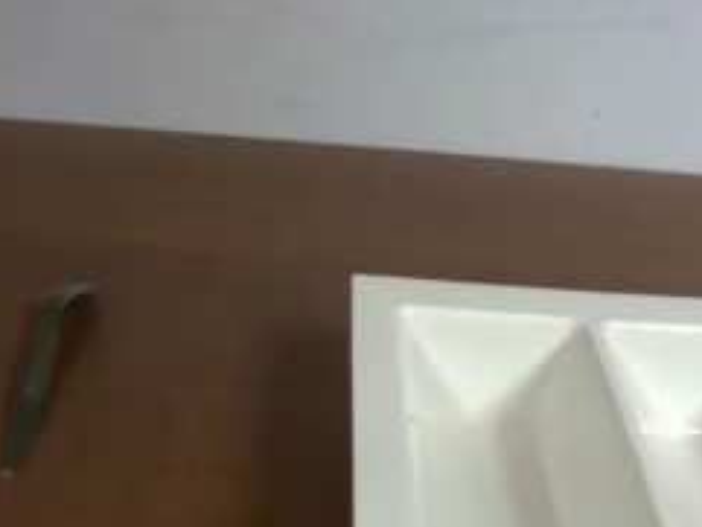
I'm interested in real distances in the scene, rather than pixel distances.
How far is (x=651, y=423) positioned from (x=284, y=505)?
0.152 meters

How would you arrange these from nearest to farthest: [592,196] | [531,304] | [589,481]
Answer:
[589,481], [531,304], [592,196]

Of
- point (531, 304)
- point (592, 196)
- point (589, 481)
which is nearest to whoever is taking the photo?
point (589, 481)

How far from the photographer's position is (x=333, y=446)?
1.191 feet

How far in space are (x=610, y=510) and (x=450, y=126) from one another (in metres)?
0.359

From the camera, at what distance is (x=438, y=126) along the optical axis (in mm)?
619

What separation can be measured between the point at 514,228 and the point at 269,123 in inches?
7.09

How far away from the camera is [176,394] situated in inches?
15.11

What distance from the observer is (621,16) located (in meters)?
0.583

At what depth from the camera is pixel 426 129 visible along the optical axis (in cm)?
62.0

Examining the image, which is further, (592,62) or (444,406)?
(592,62)

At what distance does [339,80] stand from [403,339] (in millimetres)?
301

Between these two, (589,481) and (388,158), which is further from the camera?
(388,158)

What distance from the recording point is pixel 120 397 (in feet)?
1.243

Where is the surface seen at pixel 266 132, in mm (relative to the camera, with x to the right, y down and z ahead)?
(-56, -85, 623)

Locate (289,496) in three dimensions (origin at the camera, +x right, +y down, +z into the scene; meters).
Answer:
(-0.022, 0.085, 0.338)

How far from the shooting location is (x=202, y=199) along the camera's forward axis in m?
0.541

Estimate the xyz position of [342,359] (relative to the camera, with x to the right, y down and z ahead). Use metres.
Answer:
(-0.004, 0.042, 0.415)

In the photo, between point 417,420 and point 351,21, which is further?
point 351,21

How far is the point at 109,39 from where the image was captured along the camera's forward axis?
59.6 cm

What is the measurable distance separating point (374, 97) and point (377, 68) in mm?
19

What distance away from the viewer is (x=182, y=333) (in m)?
0.422

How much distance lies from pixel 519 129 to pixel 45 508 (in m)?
0.404
